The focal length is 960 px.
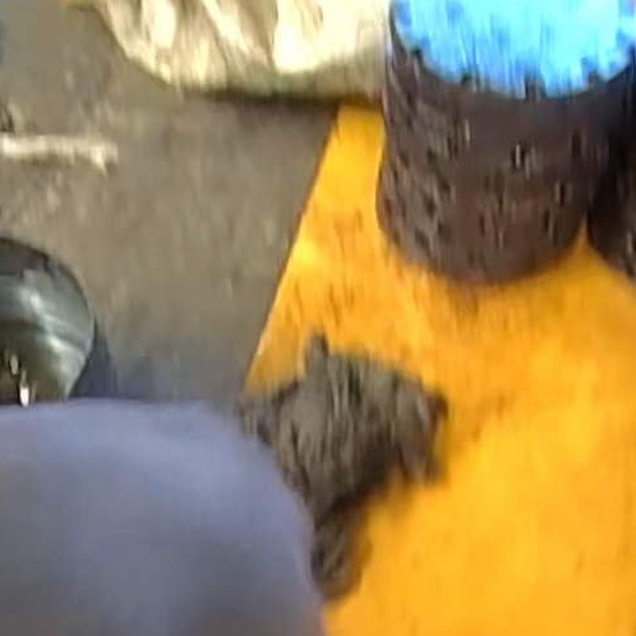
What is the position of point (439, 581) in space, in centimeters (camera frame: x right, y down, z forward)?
(9.6, 20.8, 73.5)

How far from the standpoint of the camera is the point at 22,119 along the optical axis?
105.4 centimetres

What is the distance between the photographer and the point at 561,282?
90.1 centimetres

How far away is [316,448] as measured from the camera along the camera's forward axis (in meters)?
0.723

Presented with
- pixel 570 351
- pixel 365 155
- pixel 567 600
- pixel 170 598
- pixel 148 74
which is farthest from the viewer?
pixel 148 74

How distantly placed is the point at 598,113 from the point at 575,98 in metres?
0.032

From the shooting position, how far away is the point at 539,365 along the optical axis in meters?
0.849

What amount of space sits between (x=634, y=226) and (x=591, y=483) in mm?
245

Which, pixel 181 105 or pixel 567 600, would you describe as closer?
pixel 567 600

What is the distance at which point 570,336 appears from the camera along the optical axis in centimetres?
86.4

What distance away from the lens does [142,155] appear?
3.249 ft

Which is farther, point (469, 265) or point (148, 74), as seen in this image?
point (148, 74)

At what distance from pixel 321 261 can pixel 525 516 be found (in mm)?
330

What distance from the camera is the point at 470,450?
0.799 metres

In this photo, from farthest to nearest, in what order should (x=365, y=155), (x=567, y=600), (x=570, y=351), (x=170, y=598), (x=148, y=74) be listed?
(x=148, y=74)
(x=365, y=155)
(x=570, y=351)
(x=567, y=600)
(x=170, y=598)

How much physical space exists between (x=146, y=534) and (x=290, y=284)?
717 millimetres

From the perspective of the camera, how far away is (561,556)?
0.743 meters

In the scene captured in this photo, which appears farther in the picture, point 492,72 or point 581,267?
point 581,267

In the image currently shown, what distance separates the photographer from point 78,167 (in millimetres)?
996

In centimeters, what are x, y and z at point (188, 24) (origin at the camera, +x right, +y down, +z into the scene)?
(-13.0, -29.8, 103.0)

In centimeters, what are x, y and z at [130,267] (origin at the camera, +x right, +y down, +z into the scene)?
(-17.9, -4.7, 95.0)

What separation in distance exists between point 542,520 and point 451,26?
0.406 meters

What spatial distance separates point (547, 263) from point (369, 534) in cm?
31.8
